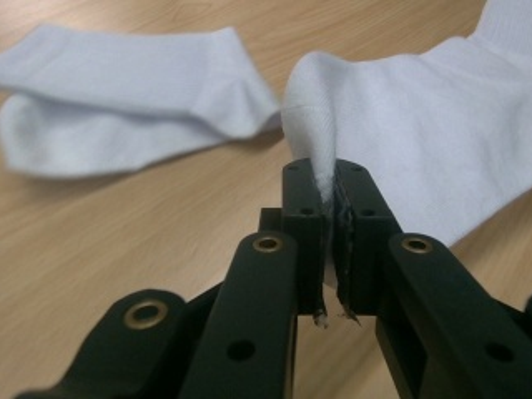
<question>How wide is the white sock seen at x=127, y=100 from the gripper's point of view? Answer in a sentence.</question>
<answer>It measures about 0.126 m.</answer>
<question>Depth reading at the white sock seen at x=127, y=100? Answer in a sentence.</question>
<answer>Its depth is about 0.188 m.</answer>
